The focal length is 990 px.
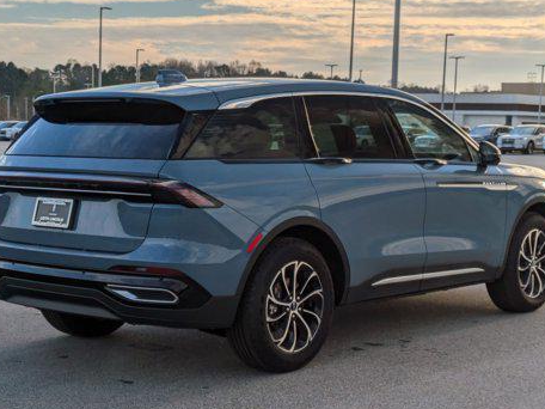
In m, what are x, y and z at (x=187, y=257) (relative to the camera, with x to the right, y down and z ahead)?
(-0.47, 0.29, 5.44)

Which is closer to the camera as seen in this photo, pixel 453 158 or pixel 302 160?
pixel 302 160

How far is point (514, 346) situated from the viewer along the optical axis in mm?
6890

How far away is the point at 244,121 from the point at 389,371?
178cm

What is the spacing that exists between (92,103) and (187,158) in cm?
76

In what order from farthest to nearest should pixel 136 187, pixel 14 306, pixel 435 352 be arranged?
pixel 14 306, pixel 435 352, pixel 136 187

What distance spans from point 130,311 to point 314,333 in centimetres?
126

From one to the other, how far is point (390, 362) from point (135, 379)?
1644 mm

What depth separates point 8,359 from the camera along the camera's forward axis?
20.7 ft

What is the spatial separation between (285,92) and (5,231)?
1.94 m

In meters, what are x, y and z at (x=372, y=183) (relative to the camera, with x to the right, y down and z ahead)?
(0.66, -0.14, 6.58)

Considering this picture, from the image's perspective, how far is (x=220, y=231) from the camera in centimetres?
554

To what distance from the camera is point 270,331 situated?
19.4ft

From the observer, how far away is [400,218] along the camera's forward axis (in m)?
6.78

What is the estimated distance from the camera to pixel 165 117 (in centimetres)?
570

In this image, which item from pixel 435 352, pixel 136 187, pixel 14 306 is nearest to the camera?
pixel 136 187

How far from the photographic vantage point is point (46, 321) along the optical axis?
24.4ft

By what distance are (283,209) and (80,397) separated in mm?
1587

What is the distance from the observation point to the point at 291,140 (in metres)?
6.20

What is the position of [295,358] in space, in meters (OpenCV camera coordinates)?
(0.14, 0.93, 6.03)

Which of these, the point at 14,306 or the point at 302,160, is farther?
the point at 14,306

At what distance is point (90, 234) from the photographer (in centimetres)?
559
